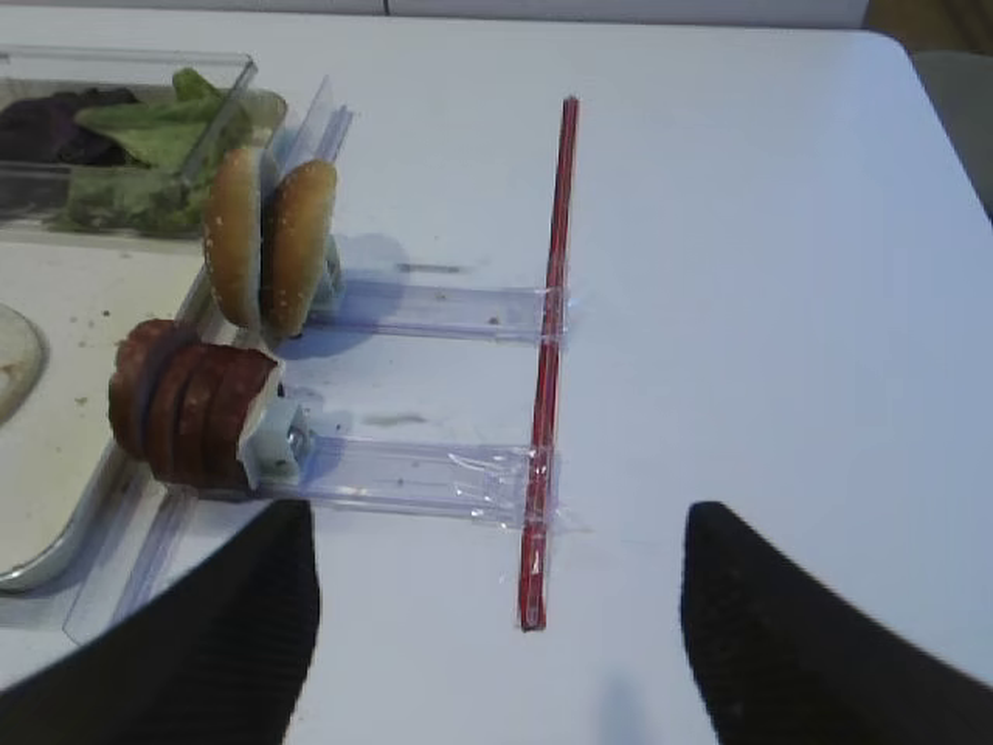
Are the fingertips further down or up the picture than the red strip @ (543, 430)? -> The fingertips are further down in the picture.
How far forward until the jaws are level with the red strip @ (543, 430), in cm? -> Roughly 23.8 centimetres ahead of the tips.
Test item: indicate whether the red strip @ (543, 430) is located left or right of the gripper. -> Right, I think.
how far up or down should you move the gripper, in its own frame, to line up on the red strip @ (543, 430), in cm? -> The gripper should go 10.3 centimetres down.
